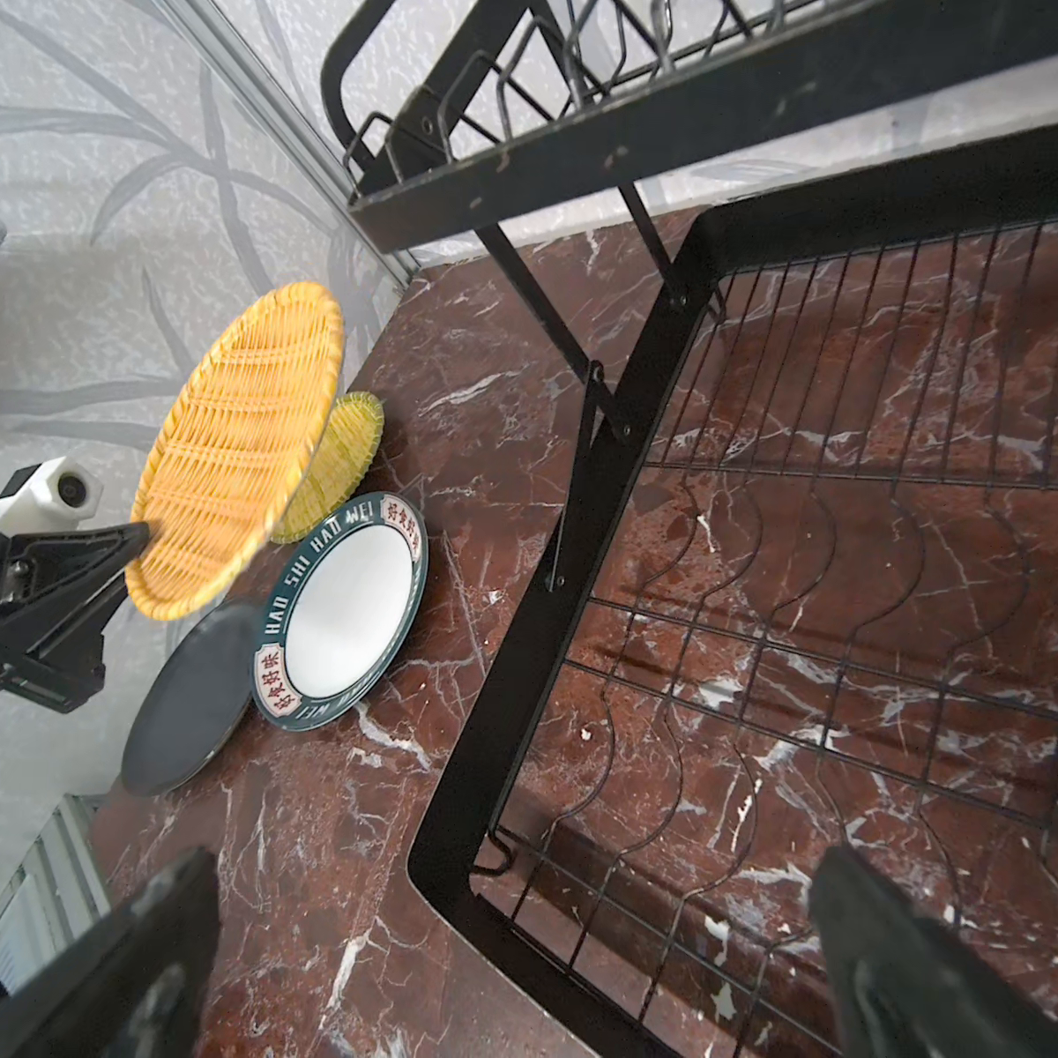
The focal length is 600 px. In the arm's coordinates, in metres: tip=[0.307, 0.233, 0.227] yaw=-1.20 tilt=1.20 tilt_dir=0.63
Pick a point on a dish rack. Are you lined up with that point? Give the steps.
Dish rack: pixel (949, 592)
Spot straight below the gripper: (817, 966)
Offset right in the picture ~ 0.096 m
Offset up in the picture ~ 0.130 m
Picture right, in the arm's axes = (cos(yaw), sin(yaw)) = (cos(-1.20), sin(-1.20)) = (0.362, -0.932)
Picture up, in the arm's axes = (-sin(yaw), cos(yaw)) = (0.932, 0.362)
Move = offset right * picture right + offset up * picture up = 0.096 * (0.362, -0.932) + 0.130 * (0.932, 0.362) = (0.156, -0.042) m
Goal = tip + move = (0.307, 0.233) + (0.156, -0.042) = (0.463, 0.191) m
Distance to move = sqrt(0.156**2 + (-0.042)**2) = 0.162 m
Lined up (within 0.02 m)? 0.162 >= 0.02, so no
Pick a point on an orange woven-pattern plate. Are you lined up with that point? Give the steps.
Orange woven-pattern plate: pixel (244, 424)
Spot straight below the gripper: (817, 966)
Offset right in the picture ~ -0.191 m
Offset up in the picture ~ 0.228 m
Picture right, in the arm's axes = (cos(yaw), sin(yaw)) = (cos(-1.20), sin(-1.20)) = (0.362, -0.932)
Picture up, in the arm's axes = (-sin(yaw), cos(yaw)) = (0.932, 0.362)
Move = offset right * picture right + offset up * picture up = -0.191 * (0.362, -0.932) + 0.228 * (0.932, 0.362) = (0.143, 0.261) m
Goal = tip + move = (0.307, 0.233) + (0.143, 0.261) = (0.450, 0.494) m
Distance to move = sqrt(0.143**2 + 0.261**2) = 0.298 m
Lined up (within 0.02 m)? 0.298 >= 0.02, so no
